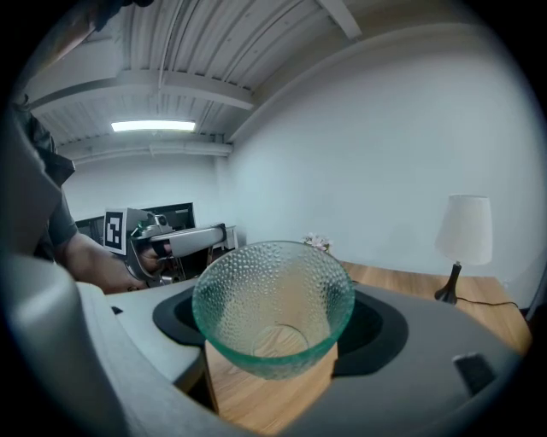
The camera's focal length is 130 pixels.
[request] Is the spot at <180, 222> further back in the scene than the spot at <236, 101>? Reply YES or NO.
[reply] YES
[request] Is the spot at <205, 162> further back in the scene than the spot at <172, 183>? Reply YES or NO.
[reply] YES
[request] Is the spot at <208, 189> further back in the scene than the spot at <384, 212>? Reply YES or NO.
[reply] YES
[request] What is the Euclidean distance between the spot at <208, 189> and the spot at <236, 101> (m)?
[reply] 2.10 meters
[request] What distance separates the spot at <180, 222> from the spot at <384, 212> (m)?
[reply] 3.74 meters
